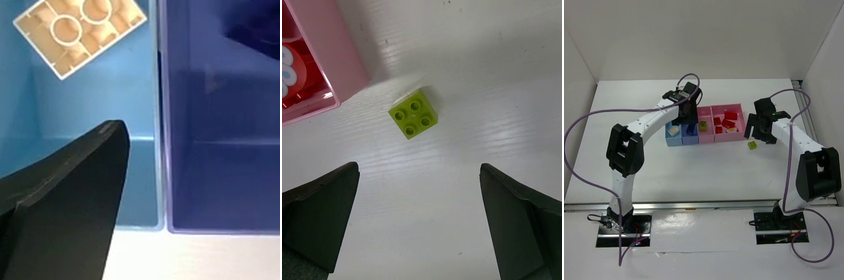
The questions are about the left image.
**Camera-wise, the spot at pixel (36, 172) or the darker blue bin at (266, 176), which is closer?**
The spot at pixel (36, 172).

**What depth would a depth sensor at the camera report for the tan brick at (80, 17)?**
Approx. 8.4 in.

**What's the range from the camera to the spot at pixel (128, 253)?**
Approx. 11.7 in.

